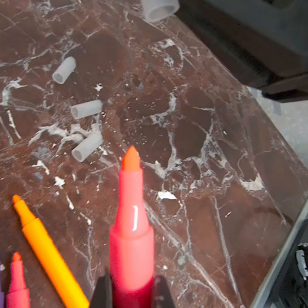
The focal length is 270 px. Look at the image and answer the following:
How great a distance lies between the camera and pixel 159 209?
0.315 metres

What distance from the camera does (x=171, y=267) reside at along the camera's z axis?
28.9 cm

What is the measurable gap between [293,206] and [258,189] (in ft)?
0.305

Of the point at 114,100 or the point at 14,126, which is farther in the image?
the point at 114,100

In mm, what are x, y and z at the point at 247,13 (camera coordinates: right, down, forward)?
(33, -47, 96)

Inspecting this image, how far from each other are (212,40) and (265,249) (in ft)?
1.150

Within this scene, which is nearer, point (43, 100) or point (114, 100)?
point (43, 100)

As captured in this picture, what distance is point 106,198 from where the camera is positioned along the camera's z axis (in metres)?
0.279

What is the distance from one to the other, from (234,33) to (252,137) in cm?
45.4

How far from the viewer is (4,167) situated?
0.230 meters

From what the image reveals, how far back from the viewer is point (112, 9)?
455mm

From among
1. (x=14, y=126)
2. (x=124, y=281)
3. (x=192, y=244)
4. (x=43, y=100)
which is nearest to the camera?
(x=124, y=281)

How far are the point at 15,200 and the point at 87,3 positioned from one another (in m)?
0.337

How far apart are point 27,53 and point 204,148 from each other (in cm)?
27.9

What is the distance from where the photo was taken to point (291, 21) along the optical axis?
0.093m

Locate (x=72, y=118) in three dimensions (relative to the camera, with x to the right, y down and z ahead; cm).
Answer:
(-9.5, -3.8, 29.9)

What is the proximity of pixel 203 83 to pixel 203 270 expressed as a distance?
1.080ft

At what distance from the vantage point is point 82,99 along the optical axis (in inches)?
12.63

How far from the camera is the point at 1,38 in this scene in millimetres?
290

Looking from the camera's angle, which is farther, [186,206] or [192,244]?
[186,206]

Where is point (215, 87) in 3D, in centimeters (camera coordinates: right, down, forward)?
(12.1, -12.8, 54.5)

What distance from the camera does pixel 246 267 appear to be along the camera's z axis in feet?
1.164

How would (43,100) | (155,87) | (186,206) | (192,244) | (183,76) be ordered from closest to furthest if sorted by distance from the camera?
1. (43,100)
2. (192,244)
3. (186,206)
4. (155,87)
5. (183,76)
